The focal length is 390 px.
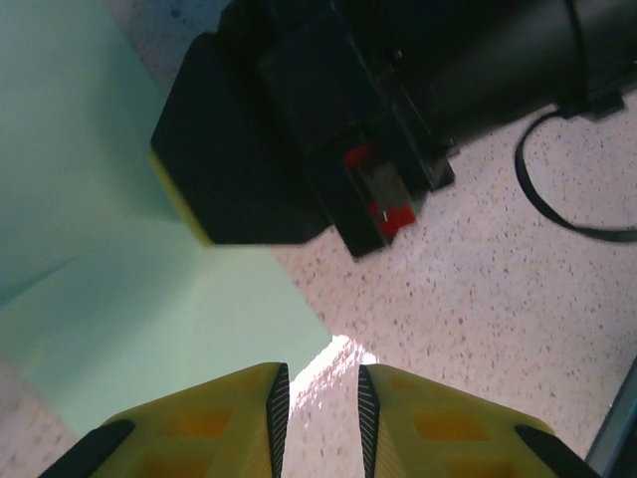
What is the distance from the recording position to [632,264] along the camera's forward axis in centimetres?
32.3

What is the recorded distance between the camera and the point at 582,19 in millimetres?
71

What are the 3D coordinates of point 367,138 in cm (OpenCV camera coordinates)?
(0.9, -1.9, 7.3)

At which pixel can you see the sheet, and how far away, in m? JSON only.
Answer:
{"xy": [91, 150], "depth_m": 0.141}

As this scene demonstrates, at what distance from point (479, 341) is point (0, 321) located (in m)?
0.23

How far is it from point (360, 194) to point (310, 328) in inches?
4.43

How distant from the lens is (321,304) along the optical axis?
18.1cm

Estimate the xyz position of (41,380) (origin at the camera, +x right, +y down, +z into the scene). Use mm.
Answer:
(-93, 48, 129)

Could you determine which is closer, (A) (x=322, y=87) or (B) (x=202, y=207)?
(A) (x=322, y=87)

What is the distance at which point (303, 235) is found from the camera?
10.5 centimetres

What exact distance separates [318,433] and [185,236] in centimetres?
10.6

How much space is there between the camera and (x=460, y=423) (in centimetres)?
6.7

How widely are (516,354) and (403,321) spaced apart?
0.312 ft

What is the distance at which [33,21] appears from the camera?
0.444 ft

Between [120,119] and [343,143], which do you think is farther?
[120,119]

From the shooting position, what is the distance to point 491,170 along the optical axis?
0.24 m

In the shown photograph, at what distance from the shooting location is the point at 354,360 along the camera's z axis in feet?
0.61

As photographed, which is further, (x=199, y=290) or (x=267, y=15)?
(x=199, y=290)
